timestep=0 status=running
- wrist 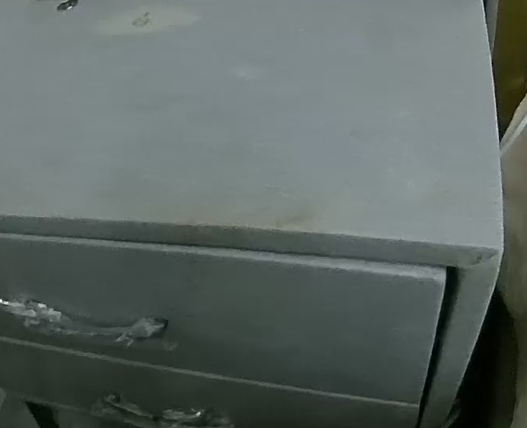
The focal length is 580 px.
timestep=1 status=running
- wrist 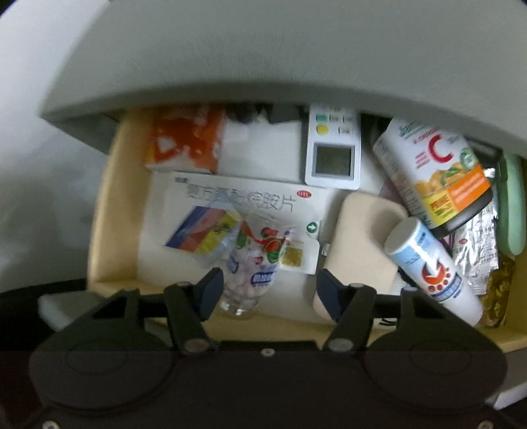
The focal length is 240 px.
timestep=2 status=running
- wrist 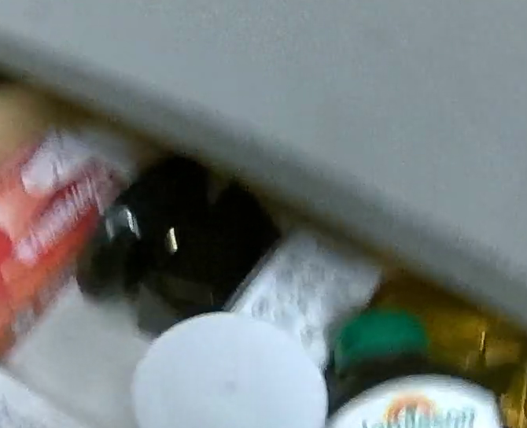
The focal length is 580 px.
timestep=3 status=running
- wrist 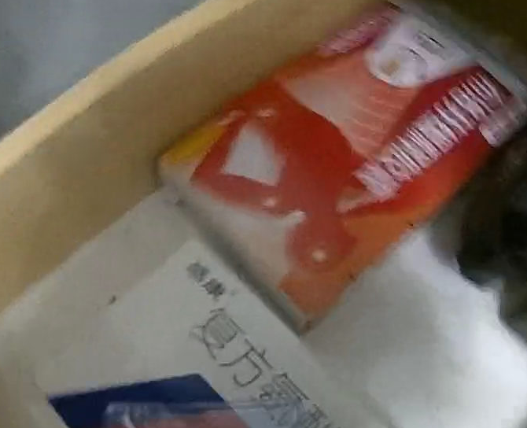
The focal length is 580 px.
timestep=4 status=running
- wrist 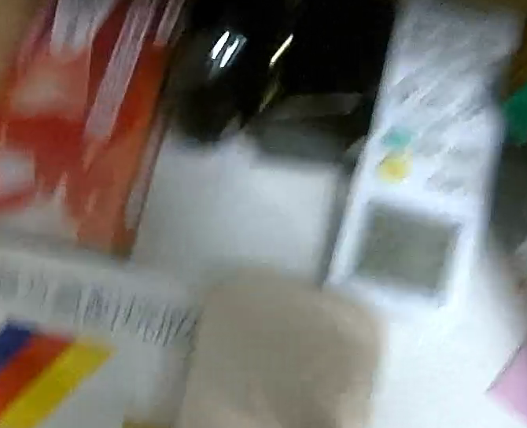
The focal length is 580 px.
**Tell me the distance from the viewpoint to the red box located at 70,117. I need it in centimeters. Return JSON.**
{"result_cm": 19.9}

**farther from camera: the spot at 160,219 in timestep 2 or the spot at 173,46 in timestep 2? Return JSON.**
{"result": "spot at 160,219 in timestep 2"}

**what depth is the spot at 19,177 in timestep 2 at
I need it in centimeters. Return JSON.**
{"result_cm": 28.6}

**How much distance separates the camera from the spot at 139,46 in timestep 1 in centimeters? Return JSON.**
{"result_cm": 11.5}

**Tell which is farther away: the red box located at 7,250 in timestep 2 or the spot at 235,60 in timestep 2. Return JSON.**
{"result": "red box located at 7,250 in timestep 2"}

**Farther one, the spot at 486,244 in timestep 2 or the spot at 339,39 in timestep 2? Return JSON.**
{"result": "spot at 339,39 in timestep 2"}

